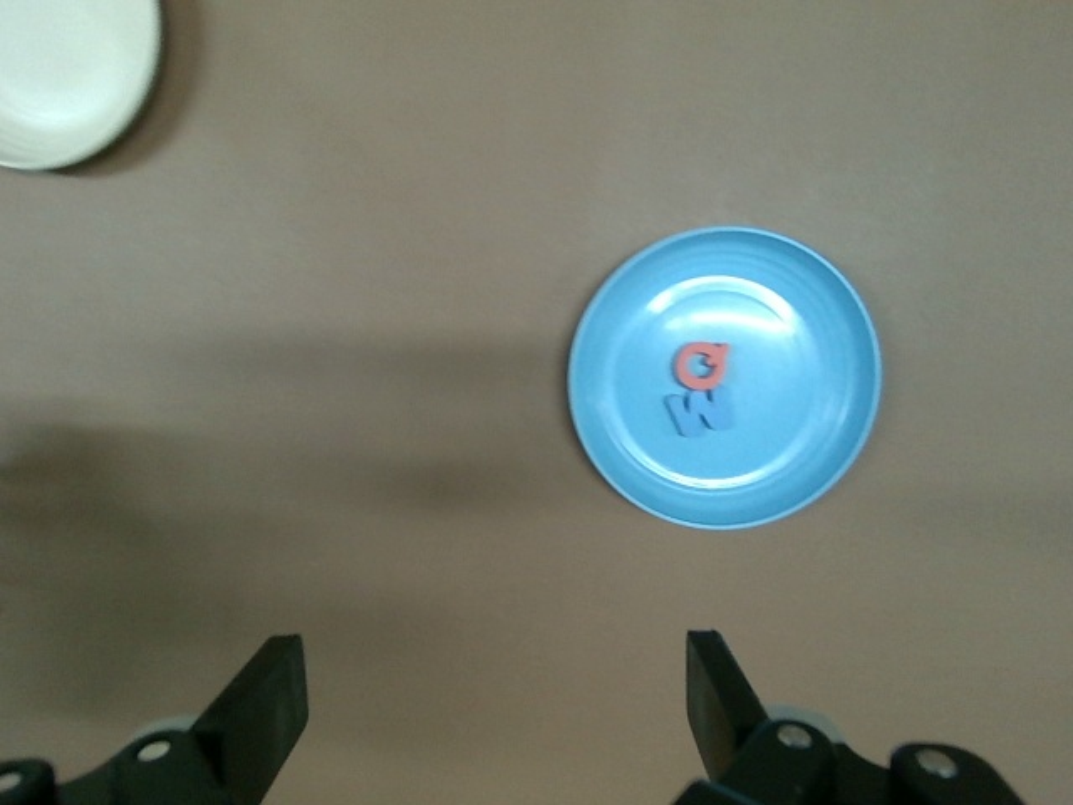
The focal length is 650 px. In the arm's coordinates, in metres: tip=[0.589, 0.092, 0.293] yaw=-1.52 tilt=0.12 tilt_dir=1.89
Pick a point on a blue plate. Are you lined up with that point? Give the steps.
Blue plate: pixel (725, 381)
Spot straight below the gripper: (569, 427)
Offset right in the picture ≈ 0.105 m
Offset up in the picture ≈ 0.034 m
Picture right, in the arm's axes = (cos(yaw), sin(yaw)) = (cos(-1.52), sin(-1.52)) = (0.051, -0.999)
Picture up, in the arm's axes = (-sin(yaw), cos(yaw)) = (0.999, 0.051)
Move = offset right * picture right + offset up * picture up = 0.105 * (0.051, -0.999) + 0.034 * (0.999, 0.051) = (0.039, -0.103) m
Goal = tip + move = (0.589, 0.092) + (0.039, -0.103) = (0.628, -0.011) m
Length of the move = sqrt(0.039^2 + (-0.103)^2) = 0.110 m
Lined up (within 0.02 m)? 0.110 >= 0.02, so no
